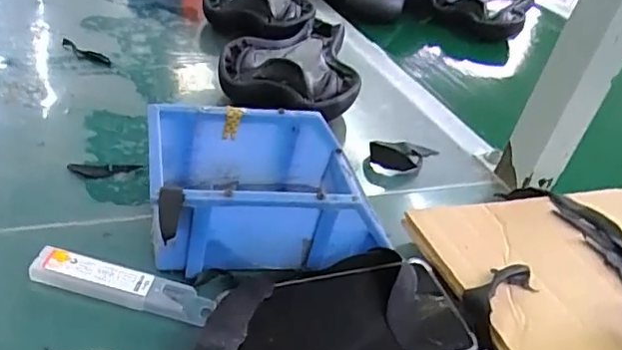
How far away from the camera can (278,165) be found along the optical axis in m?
0.503

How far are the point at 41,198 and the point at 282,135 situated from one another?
0.201 metres

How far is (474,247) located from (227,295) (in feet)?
0.685

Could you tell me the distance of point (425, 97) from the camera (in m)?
0.734

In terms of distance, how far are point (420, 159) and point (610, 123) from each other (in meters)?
0.684

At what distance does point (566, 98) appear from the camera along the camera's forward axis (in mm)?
534

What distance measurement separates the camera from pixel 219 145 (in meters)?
0.477

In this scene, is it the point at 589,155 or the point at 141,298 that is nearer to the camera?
the point at 141,298

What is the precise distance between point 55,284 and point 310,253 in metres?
0.179

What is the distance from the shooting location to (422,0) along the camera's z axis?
1.008 meters

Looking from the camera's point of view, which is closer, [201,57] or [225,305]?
[225,305]

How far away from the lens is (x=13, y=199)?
17.00 inches

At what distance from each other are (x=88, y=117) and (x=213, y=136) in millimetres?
168

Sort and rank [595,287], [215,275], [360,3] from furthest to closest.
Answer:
1. [360,3]
2. [595,287]
3. [215,275]

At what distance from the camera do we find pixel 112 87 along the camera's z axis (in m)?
0.617

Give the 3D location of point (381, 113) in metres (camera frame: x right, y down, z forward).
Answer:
(0.083, -0.074, 0.708)

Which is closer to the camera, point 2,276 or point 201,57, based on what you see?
point 2,276

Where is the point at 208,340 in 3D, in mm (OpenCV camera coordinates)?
(-62, 100, 346)

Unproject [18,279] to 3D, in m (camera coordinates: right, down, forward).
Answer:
(-0.200, 0.072, 0.379)

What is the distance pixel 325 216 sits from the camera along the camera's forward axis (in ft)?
1.329

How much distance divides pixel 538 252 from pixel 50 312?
0.374 metres

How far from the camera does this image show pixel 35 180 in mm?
460

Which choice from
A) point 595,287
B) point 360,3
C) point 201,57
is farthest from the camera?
point 360,3
